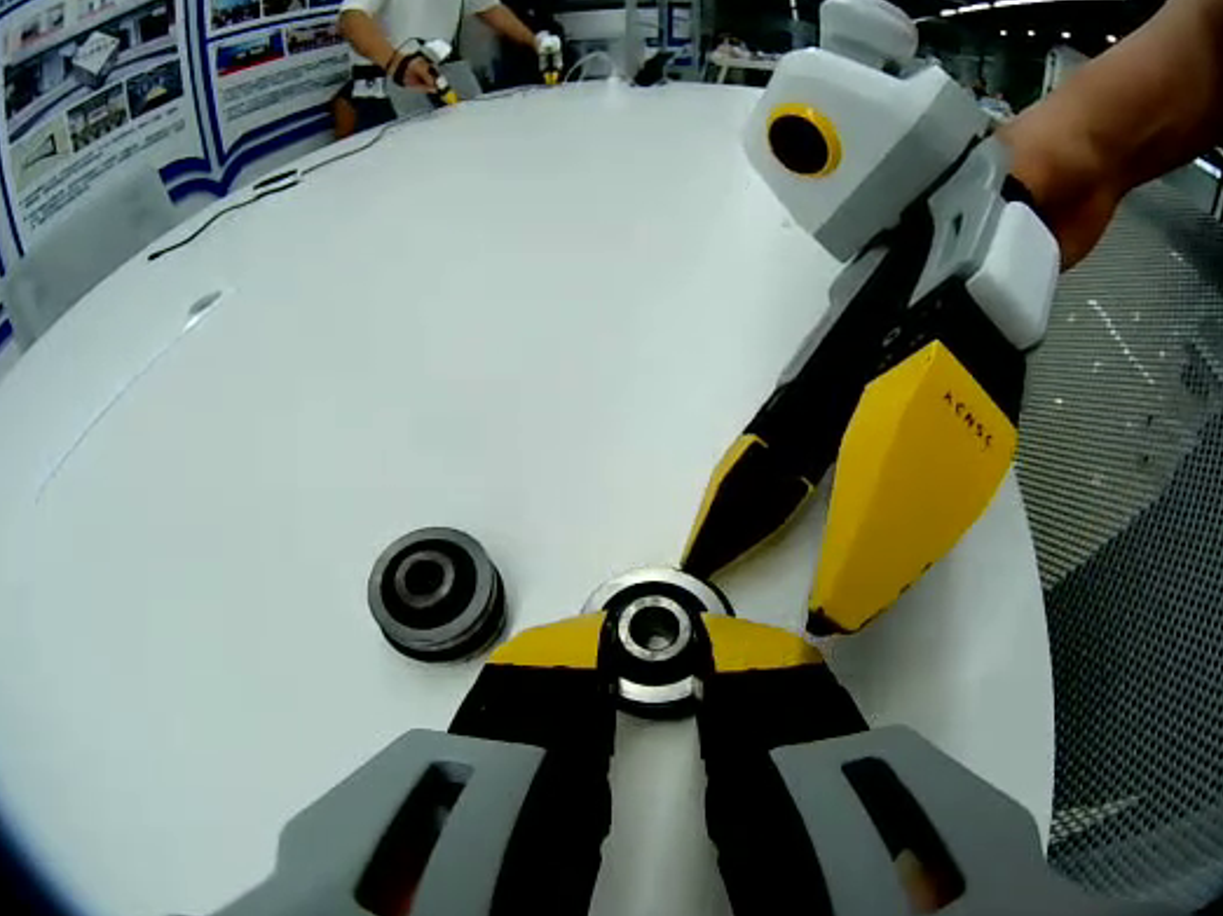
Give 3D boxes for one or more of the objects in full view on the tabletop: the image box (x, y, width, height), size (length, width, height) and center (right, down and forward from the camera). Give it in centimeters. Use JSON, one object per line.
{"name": "black round bearing", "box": [368, 527, 138, 136], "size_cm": [4.0, 4.0, 2.1], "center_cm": [-5.2, 4.6, 14.3]}

